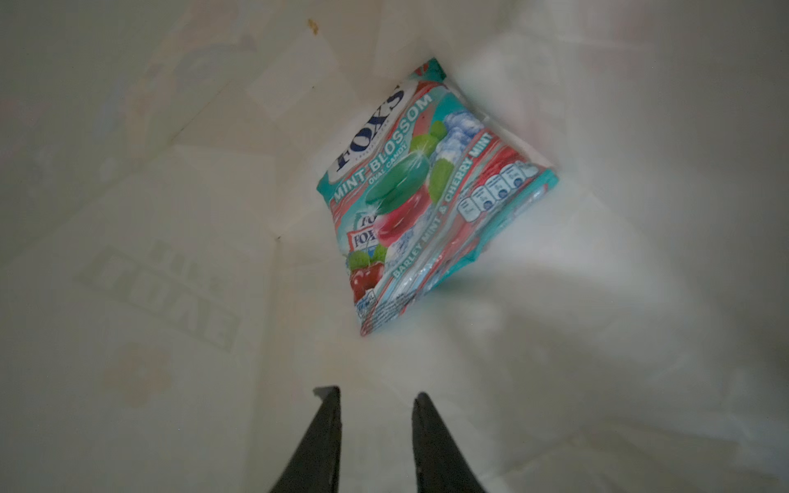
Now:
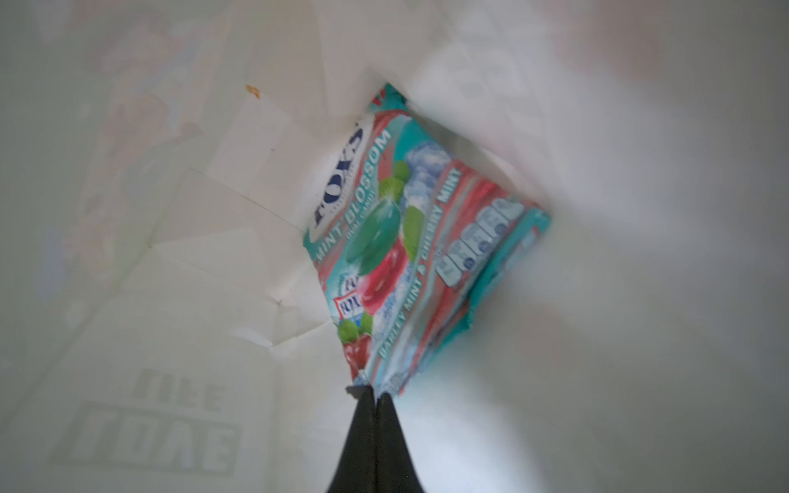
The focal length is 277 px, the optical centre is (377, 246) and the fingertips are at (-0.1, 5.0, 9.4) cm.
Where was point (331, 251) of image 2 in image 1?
[351, 192]
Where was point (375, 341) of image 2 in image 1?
[388, 266]
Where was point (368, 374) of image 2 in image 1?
[377, 292]
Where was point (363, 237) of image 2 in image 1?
[386, 183]
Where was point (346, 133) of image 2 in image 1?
[384, 93]
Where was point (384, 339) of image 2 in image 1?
[398, 264]
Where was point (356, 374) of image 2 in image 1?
[362, 294]
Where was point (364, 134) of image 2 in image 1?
[405, 96]
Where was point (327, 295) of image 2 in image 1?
[339, 230]
